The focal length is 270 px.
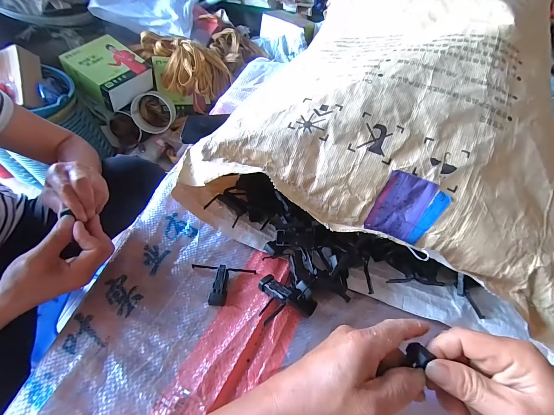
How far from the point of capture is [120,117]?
54.65 inches

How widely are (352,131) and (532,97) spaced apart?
9.09 inches

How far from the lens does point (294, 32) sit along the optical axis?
132.4cm

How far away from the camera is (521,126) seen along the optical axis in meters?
0.310

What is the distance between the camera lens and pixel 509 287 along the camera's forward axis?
28.7cm

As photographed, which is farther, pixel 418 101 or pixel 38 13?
pixel 38 13

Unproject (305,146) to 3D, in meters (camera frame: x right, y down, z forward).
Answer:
(0.032, -0.070, 0.312)

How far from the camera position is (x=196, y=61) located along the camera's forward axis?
1.190m

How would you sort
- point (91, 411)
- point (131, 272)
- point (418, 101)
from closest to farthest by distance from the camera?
point (91, 411) < point (418, 101) < point (131, 272)

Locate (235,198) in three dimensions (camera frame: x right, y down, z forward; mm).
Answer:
(-61, -13, 399)

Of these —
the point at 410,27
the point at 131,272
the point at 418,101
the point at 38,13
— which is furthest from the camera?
the point at 38,13

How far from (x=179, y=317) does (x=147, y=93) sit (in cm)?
121.3

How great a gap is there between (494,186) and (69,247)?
18.71 inches

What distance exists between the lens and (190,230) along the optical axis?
394mm

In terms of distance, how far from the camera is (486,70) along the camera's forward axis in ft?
1.093

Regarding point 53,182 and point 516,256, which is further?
point 53,182

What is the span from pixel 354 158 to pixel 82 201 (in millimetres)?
324

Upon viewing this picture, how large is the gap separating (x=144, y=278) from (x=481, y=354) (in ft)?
1.177

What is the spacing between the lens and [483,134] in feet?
0.992

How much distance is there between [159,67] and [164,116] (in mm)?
210

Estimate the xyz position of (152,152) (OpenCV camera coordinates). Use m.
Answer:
(-0.559, -0.247, 1.214)

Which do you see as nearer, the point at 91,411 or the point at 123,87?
the point at 91,411

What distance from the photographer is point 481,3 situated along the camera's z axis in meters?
0.399
